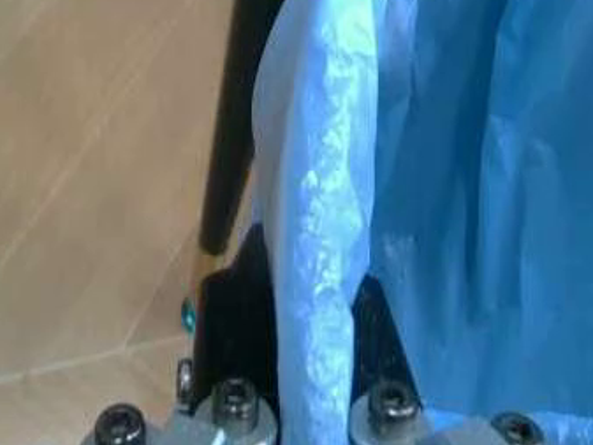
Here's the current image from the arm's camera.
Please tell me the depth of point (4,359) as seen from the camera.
About 20.0 inches

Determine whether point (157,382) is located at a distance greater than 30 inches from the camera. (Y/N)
N

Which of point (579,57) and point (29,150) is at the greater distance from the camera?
Point (29,150)

